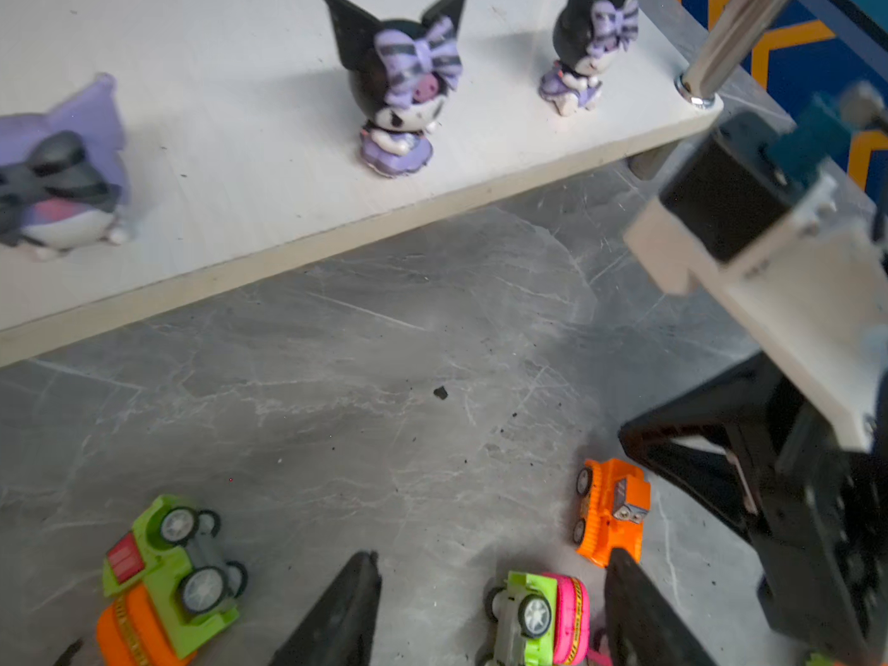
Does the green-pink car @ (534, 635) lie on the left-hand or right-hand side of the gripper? Right
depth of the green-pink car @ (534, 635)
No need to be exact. 6 in
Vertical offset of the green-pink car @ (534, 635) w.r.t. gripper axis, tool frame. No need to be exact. Down 3 in
